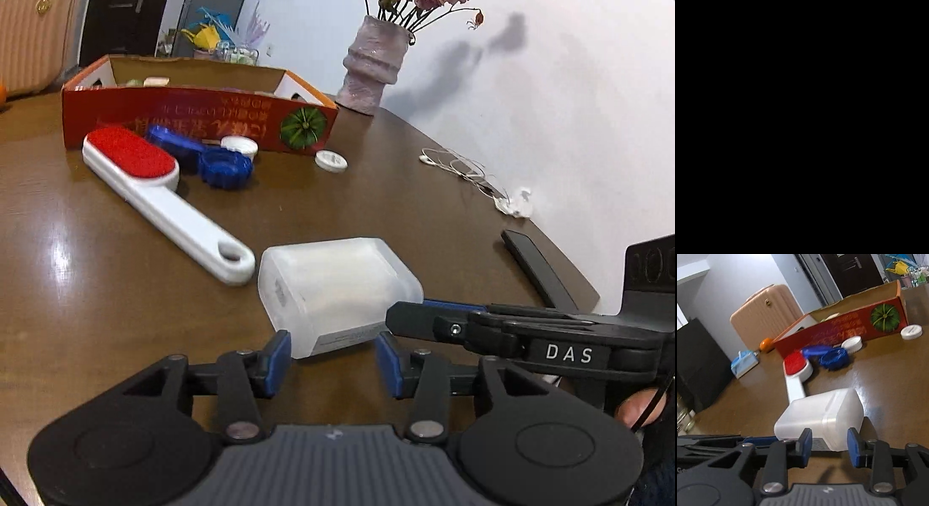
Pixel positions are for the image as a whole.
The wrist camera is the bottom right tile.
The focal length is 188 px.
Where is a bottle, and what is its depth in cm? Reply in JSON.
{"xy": [821, 420], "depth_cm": 14.7}
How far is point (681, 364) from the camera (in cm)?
51.2
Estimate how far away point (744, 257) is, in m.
2.37
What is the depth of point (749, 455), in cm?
7.8
